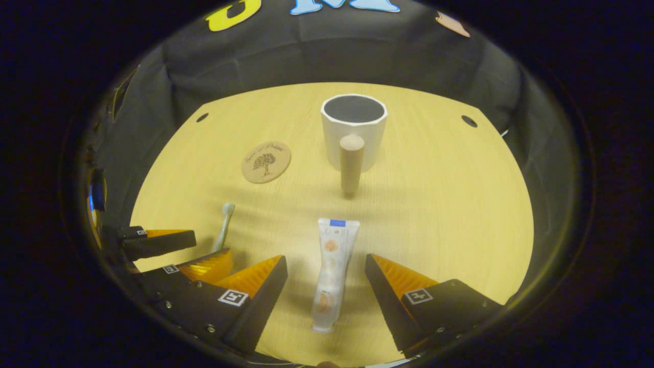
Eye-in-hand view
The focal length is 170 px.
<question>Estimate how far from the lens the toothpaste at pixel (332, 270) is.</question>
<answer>6.0 in</answer>
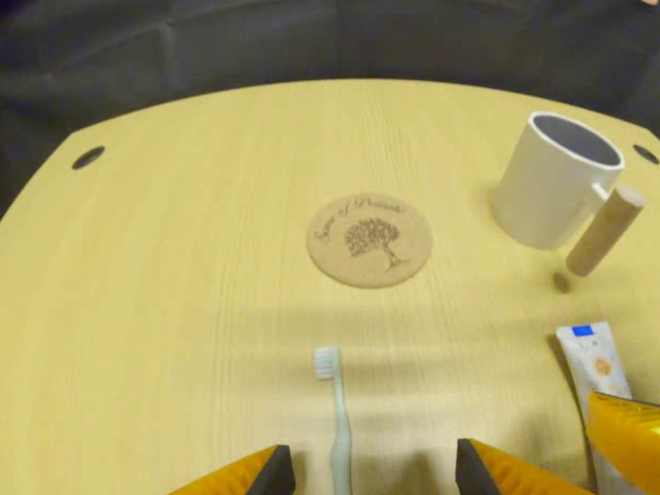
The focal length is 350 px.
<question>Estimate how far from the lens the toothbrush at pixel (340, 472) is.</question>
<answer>6.0 in</answer>
